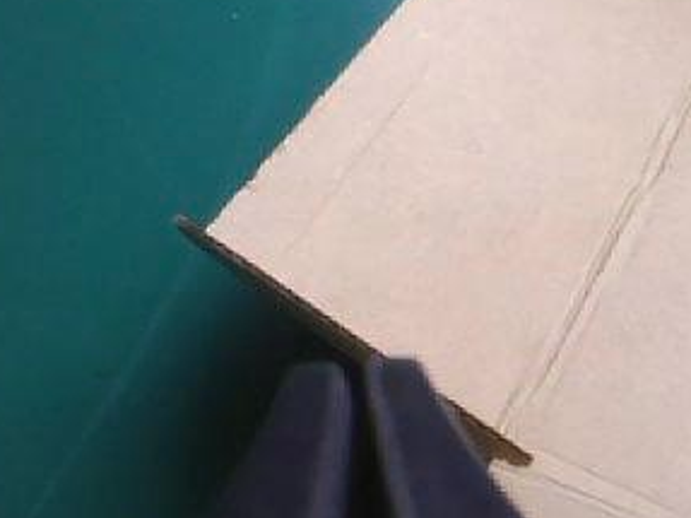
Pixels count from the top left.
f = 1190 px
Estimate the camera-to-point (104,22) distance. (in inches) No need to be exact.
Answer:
About 19 inches
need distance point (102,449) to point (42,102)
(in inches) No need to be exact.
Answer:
About 6 inches
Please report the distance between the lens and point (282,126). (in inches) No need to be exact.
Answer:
About 17 inches
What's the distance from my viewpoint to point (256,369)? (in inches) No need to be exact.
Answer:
About 14 inches
